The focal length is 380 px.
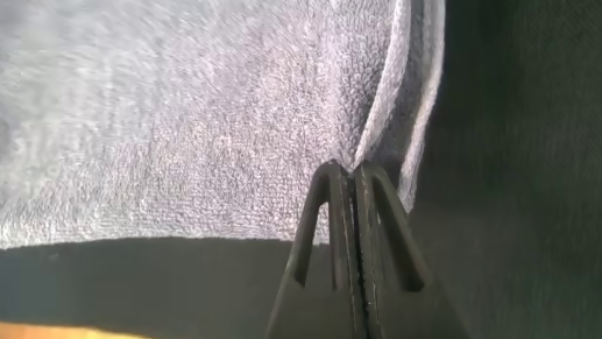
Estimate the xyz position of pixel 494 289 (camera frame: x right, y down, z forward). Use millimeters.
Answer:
(114, 71, 214)

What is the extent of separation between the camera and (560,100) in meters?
0.176

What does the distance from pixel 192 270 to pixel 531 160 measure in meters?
0.244

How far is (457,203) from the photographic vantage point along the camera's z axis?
208mm

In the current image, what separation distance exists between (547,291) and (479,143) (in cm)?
9.5

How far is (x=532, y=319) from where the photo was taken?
0.211 metres

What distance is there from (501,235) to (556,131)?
62mm

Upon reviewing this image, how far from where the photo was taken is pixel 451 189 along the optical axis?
20.7 cm

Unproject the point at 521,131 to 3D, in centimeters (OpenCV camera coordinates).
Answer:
(11.0, -1.9, 18.6)

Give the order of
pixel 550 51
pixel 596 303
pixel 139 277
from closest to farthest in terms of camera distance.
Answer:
pixel 550 51
pixel 596 303
pixel 139 277

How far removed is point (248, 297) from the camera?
28.3 cm

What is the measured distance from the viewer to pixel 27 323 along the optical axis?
1.324 feet

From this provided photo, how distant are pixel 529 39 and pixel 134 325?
1.205ft

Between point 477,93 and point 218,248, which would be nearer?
point 477,93

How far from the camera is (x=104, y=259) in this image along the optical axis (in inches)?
12.85

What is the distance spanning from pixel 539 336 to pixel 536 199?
0.287 ft

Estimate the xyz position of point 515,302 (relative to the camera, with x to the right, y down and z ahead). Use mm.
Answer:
(126, 78, 212)

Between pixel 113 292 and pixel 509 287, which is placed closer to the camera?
pixel 509 287

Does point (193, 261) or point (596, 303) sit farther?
point (193, 261)

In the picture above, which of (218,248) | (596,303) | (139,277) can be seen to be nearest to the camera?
(596,303)

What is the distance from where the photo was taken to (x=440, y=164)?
20.5 cm

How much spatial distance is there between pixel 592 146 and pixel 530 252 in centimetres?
6.4

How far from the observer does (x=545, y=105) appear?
179 mm
